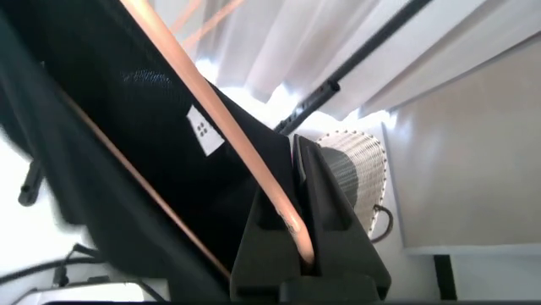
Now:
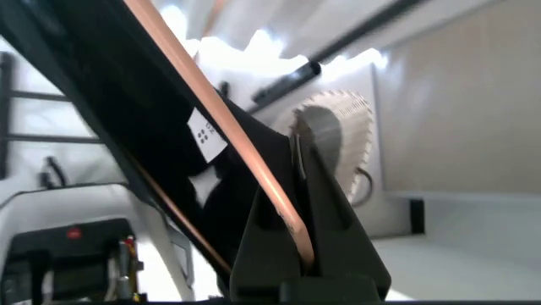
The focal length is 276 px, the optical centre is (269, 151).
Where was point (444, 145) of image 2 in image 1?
[462, 194]
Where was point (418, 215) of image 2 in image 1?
[445, 277]
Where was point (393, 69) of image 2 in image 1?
[402, 126]
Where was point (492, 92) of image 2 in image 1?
[502, 140]
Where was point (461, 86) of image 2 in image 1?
[471, 137]
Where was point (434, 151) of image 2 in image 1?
[452, 201]
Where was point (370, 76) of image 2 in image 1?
[381, 134]
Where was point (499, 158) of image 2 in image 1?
[523, 204]
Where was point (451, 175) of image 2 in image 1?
[475, 226]
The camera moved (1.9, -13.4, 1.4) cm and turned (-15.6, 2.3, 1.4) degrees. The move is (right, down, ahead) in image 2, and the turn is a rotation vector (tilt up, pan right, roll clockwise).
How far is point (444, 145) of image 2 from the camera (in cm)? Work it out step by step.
Same point in image 1: (462, 194)
Lens distortion: small
With the camera's turn undone = (462, 194) rotated by (15.6, -2.3, -1.4) degrees = (445, 114)
Parallax in y = 114 - 145 = -31 px
Pixels from centre = 114 - 151 = -37 px
Depth = (focal length * move down - pixels from centre * move ahead) / parallax = (276 * (-13.4) - (-37) * 1.4) / (-31) = (-3698.4 - (-51.8)) / (-31) = -3646.6 / (-31) = 117.6 cm
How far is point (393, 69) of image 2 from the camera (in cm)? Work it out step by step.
Same point in image 1: (402, 126)
Lens distortion: small
With the camera's turn undone = (402, 126) rotated by (15.6, -2.3, -1.4) degrees = (395, 44)
Parallax in y = 44 - 69 = -25 px
Pixels from centre = 44 - 151 = -107 px
Depth = (focal length * move down - pixels from centre * move ahead) / parallax = (276 * (-13.4) - (-107) * 1.4) / (-25) = (-3698.4 - (-149.8)) / (-25) = -3548.6 / (-25) = 141.9 cm
